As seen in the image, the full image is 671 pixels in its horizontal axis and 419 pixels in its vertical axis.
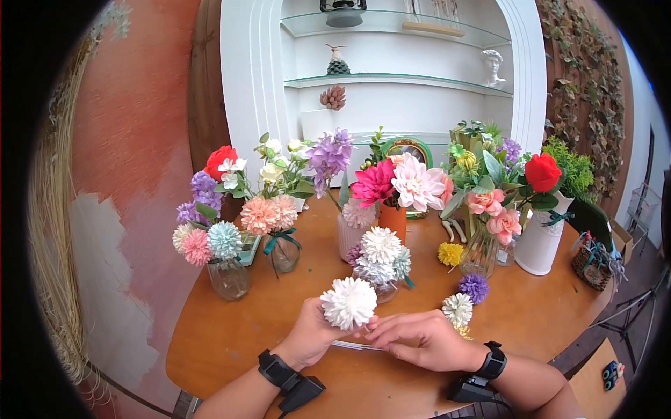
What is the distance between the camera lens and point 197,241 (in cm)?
28.9

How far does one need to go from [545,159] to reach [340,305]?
0.337 meters

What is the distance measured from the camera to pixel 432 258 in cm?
48.0

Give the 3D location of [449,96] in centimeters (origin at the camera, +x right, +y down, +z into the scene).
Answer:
(36.0, -44.7, 63.0)

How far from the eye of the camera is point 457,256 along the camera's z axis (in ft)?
1.405

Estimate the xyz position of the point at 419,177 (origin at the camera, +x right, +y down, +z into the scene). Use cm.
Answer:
(11.4, -6.9, 34.2)

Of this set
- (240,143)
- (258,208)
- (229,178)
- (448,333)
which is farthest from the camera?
(240,143)

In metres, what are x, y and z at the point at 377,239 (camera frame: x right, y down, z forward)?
(0.041, 0.032, 0.333)

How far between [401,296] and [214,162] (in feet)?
1.357

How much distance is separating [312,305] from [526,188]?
379mm

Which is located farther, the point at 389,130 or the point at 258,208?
the point at 389,130

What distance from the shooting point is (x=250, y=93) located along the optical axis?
0.470 meters

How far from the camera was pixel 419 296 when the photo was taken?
0.385 m

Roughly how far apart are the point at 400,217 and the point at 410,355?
0.915ft

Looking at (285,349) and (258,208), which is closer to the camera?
(285,349)

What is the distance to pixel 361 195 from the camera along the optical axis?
0.365m

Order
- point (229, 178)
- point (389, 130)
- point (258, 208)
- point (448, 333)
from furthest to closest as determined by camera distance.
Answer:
point (389, 130), point (258, 208), point (229, 178), point (448, 333)

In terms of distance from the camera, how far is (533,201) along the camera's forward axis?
0.833ft

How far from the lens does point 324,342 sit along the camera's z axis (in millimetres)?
233

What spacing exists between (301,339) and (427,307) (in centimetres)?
23.8

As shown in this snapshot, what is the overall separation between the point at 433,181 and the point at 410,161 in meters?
0.051

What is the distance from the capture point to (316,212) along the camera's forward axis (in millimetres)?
691

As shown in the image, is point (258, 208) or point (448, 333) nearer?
point (448, 333)
